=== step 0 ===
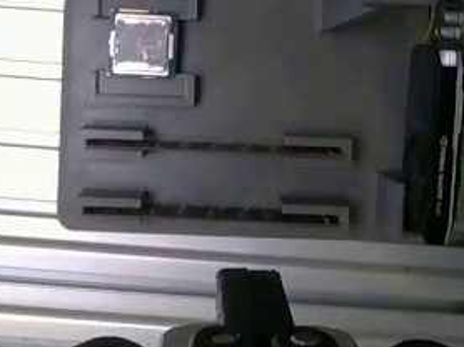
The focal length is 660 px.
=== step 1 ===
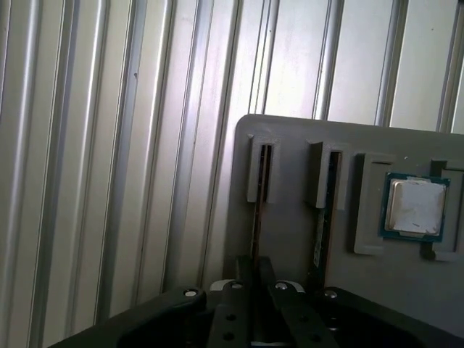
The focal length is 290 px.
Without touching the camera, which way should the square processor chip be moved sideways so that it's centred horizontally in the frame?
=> left
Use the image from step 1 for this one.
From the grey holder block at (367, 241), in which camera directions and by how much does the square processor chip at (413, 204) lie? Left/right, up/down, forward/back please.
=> 24 millimetres right; 21 millimetres up; 4 millimetres back
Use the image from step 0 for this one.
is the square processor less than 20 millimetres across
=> no
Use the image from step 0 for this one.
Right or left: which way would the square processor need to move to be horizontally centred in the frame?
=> right
